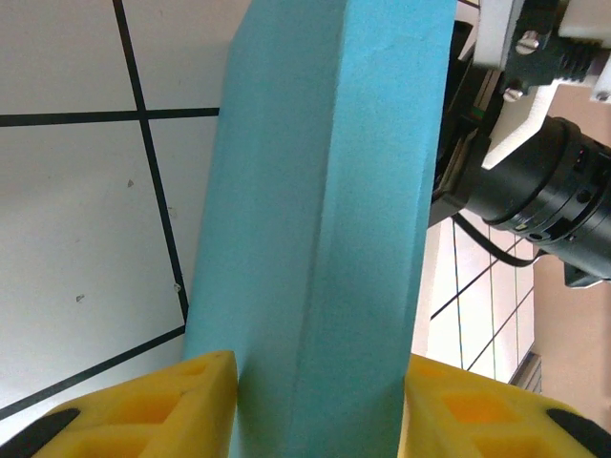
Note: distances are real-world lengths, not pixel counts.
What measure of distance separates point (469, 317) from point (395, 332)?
1.329 ft

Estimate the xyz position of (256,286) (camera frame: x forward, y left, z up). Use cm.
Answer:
(10.0, 1.3, -1.5)

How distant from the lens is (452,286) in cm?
39.6

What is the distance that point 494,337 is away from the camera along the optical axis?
1.646ft

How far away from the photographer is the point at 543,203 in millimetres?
170

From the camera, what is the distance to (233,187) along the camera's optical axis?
144 millimetres

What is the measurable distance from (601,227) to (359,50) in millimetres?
162

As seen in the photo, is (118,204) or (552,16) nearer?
(552,16)

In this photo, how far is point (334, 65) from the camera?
0.076m

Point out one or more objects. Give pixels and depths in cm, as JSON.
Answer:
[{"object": "box", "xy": [326, 219], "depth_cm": 7.3}]

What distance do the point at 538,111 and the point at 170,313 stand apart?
0.173m

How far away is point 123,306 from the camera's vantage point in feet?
0.529

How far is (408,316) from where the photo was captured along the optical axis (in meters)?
0.078

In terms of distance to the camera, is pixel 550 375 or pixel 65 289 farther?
pixel 550 375

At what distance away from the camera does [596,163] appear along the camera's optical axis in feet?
0.549

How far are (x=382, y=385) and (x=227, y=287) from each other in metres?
0.067

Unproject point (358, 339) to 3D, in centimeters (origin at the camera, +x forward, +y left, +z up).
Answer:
(7.4, -1.1, -2.1)

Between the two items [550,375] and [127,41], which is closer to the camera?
[127,41]
